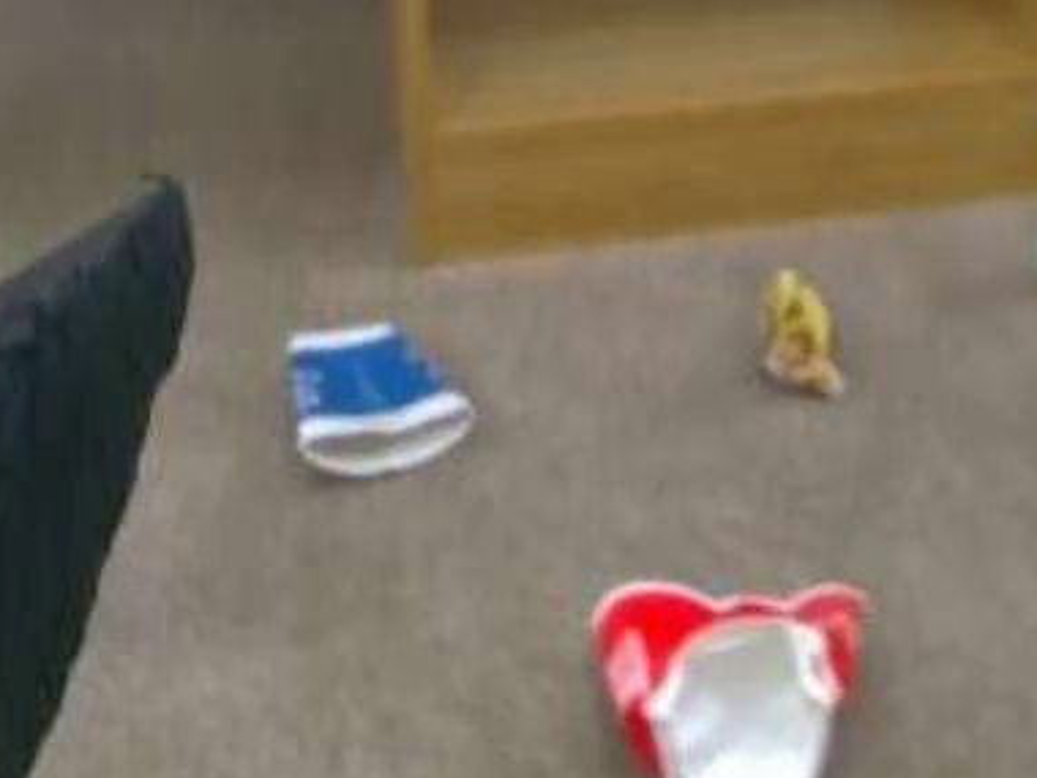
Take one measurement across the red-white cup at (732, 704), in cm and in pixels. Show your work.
Physical size ~ 11.8 cm
Opposite edges: (613, 703), (840, 706)
Apparent size = sqrt((840 - 613)**2 + (706 - 703)**2) = 227 px
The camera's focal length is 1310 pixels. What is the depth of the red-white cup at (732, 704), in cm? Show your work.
Depth = focal length * physical size / apparent size = 1310 * 11.8 / 227 = 68.1 cm
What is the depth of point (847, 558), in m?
0.82
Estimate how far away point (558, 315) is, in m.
1.01
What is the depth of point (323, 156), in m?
1.18
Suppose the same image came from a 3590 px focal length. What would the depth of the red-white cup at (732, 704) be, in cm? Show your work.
Depth = focal length * physical size / apparent size = 3590 * 11.8 / 227 = 186.6 cm
